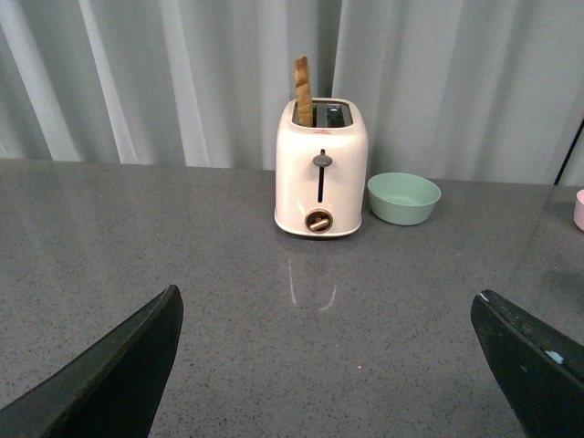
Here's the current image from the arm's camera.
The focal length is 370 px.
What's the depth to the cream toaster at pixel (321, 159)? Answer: 0.459 m
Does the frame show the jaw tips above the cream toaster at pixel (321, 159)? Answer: no
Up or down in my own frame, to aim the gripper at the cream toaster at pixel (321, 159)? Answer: down
